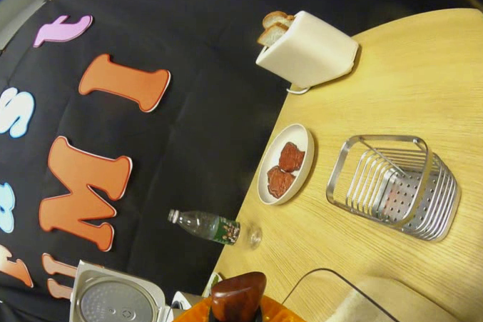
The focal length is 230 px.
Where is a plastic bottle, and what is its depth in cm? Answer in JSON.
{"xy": [203, 223], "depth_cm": 50.0}
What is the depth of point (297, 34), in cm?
29.1
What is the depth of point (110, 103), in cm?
59.8
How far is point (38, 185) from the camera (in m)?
0.60
